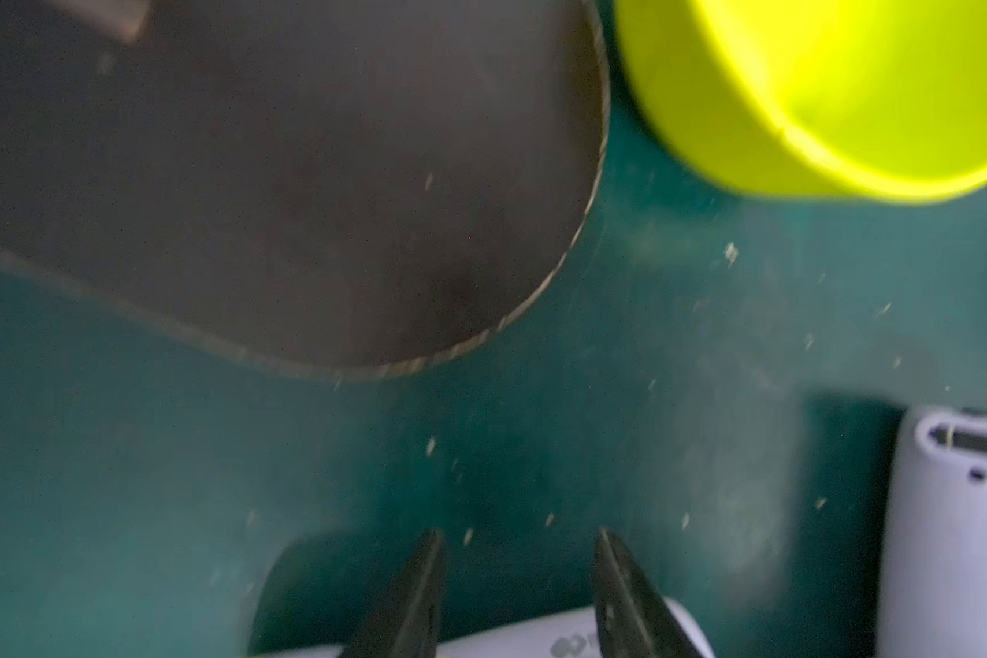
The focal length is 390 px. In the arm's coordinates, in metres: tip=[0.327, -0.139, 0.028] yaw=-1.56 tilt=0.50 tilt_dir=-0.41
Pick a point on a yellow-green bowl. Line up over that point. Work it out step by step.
Yellow-green bowl: at (885, 99)
Where the gripper would land: (504, 516)
Offset right in the image ≈ 0.101 m
Offset up in the image ≈ 0.110 m
Image right, in the arm's axes = (cos(yaw), sin(yaw)) = (cos(-1.56), sin(-1.56)) = (0.011, -1.000)
Image up, in the arm's axes = (-sin(yaw), cos(yaw)) = (1.000, 0.011)
Move = offset right × image right + offset up × image up = 0.101 × (0.011, -1.000) + 0.110 × (1.000, 0.011) = (0.111, -0.100) m
Target = tip + move = (0.327, -0.139) + (0.111, -0.100) = (0.438, -0.239) m
Distance to move = √(0.111² + (-0.100)²) = 0.149 m
Lined up to begin with (within 0.02 m)? 0.149 ≥ 0.02, so no
